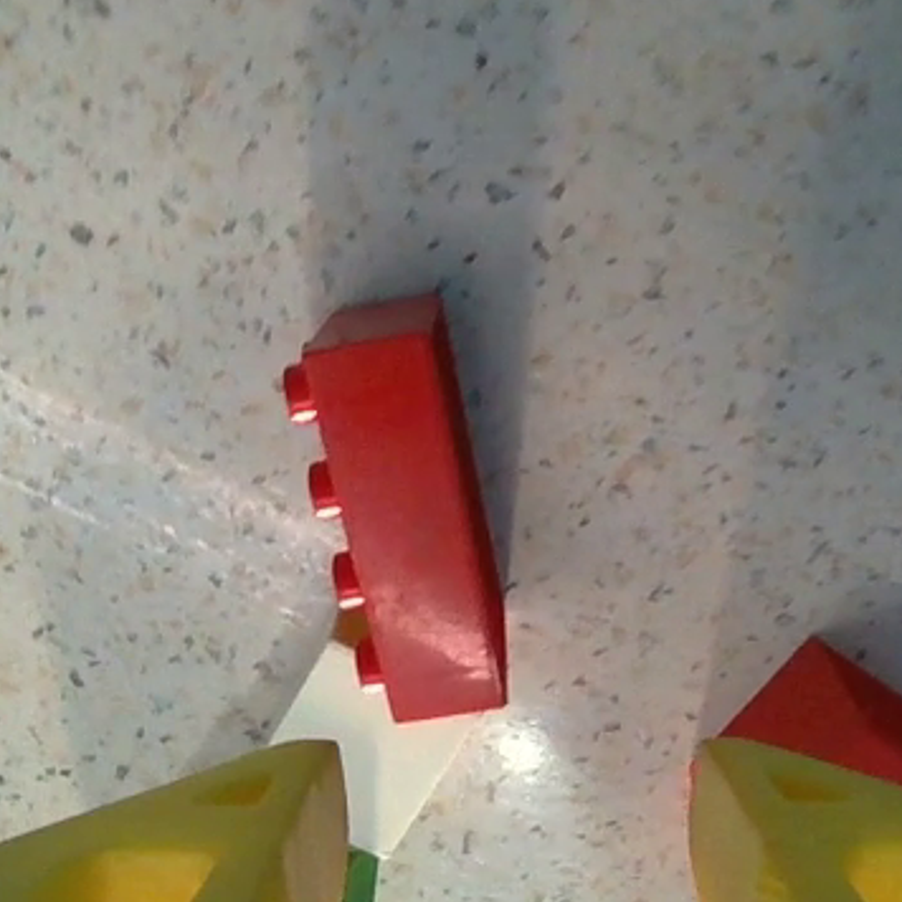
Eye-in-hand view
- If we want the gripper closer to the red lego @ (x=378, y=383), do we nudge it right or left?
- Left
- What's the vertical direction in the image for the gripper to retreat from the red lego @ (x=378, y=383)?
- Down
